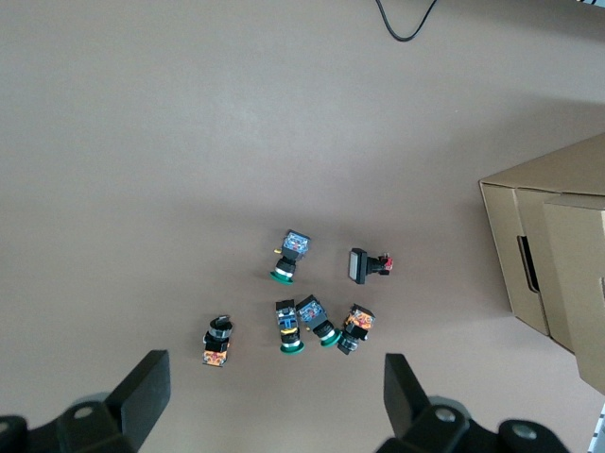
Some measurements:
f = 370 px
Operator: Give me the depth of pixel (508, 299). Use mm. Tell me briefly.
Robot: From where the picture was taken, pixel (508, 299) is about 614 millimetres away.
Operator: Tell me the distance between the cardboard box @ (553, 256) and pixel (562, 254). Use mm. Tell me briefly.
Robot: The direct distance between the cardboard box @ (553, 256) and pixel (562, 254) works out to 18 millimetres.
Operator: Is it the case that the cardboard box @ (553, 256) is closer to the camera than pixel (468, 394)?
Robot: yes
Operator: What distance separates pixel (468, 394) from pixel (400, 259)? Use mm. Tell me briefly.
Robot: Measured in 3D, the distance from pixel (468, 394) to pixel (400, 259) is 284 millimetres.
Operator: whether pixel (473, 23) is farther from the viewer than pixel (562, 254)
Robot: yes
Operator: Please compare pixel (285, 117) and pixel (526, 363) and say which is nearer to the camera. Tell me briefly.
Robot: Measured from the camera, the closer of pixel (285, 117) and pixel (526, 363) is pixel (285, 117).
